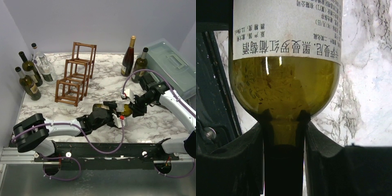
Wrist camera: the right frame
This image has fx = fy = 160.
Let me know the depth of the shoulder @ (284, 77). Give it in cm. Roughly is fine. 8cm
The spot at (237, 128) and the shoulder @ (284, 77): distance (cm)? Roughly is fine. 27cm
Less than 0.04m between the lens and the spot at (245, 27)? No
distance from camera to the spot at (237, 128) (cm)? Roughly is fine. 31cm
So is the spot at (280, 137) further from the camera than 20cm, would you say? No
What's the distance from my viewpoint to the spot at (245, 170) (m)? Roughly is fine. 0.07m
